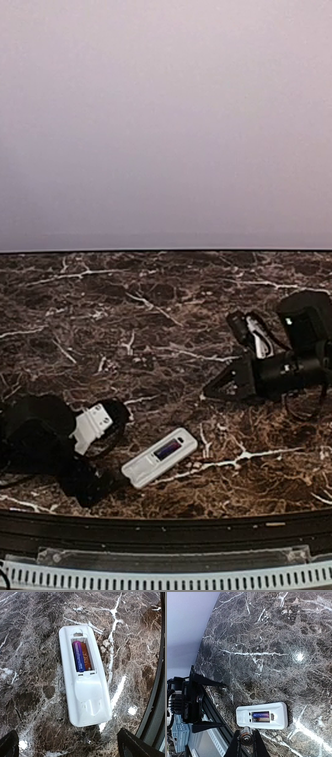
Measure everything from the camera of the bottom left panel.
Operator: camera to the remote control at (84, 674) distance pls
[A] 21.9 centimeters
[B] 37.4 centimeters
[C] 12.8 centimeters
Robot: [C] 12.8 centimeters
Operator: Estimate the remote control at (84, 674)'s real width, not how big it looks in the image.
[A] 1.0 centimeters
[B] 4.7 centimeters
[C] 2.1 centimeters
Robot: [B] 4.7 centimeters
